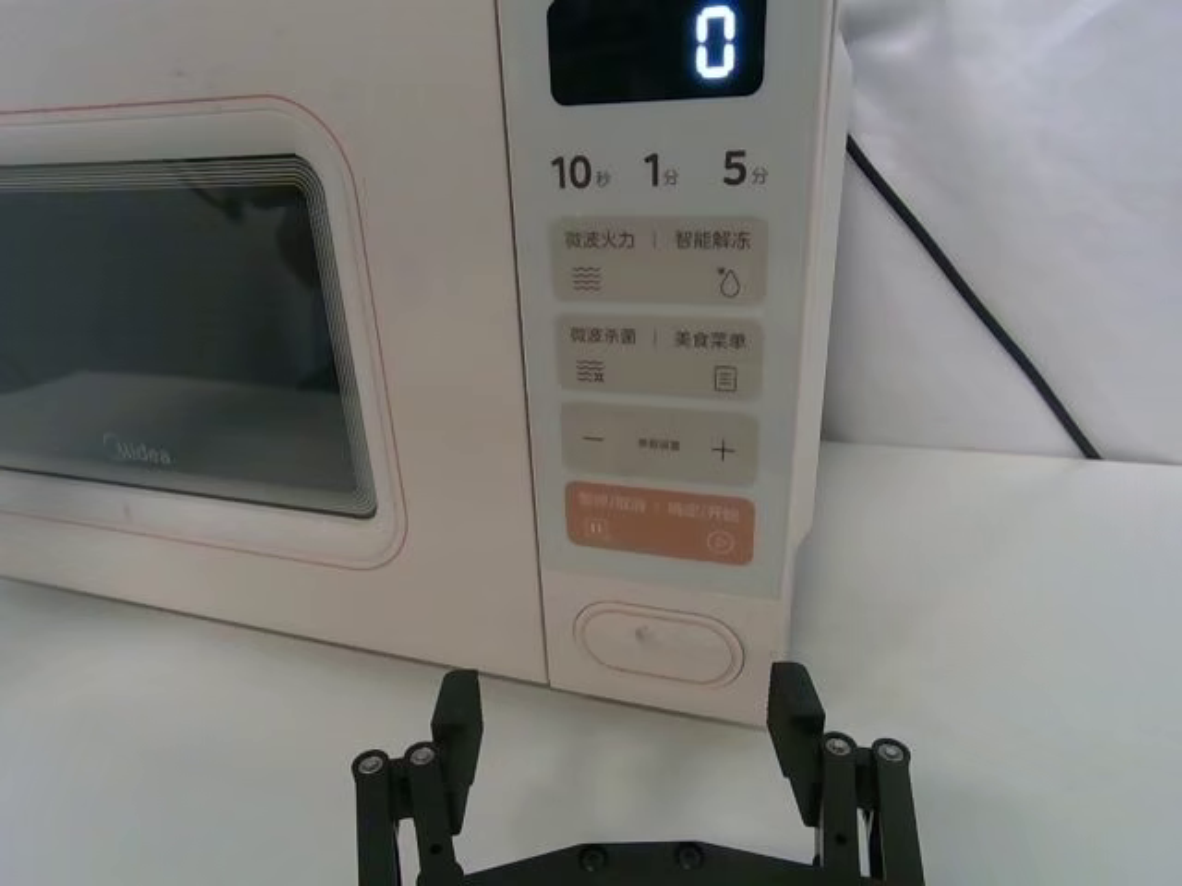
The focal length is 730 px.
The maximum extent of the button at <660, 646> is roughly 58 mm.
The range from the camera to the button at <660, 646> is 247 mm.
